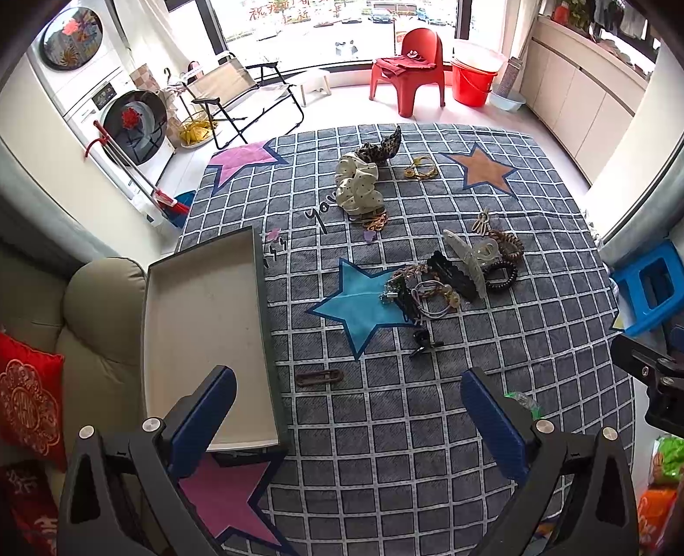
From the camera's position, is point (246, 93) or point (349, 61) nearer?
point (246, 93)

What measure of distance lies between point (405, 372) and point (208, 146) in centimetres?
192.1

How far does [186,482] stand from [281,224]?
0.421m

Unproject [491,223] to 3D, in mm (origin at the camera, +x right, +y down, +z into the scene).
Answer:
(230, -86, 365)

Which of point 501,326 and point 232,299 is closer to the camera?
point 501,326

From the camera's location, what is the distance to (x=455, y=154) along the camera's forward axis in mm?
445

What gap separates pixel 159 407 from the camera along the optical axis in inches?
11.41

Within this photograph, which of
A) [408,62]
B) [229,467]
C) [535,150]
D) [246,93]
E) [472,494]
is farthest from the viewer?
[246,93]

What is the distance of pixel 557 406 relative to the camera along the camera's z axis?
236 millimetres

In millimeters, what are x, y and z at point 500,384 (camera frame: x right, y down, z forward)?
(193, 128, 267)

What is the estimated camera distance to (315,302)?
34.3cm

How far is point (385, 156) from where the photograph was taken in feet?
1.327

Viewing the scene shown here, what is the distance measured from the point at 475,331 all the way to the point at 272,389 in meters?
0.252

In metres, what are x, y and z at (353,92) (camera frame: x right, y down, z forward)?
(0.078, -1.349, 1.617)

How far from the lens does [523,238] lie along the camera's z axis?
347 millimetres

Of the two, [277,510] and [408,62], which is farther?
[408,62]

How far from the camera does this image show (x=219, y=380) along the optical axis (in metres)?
0.094

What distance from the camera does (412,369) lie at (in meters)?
0.290

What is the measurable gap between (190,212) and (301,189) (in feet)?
0.756

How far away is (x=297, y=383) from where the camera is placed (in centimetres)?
29.9

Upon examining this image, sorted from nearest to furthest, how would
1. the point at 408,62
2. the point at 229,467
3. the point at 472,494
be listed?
the point at 472,494
the point at 229,467
the point at 408,62

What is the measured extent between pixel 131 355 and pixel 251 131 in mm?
1545

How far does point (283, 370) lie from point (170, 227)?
1.324 meters
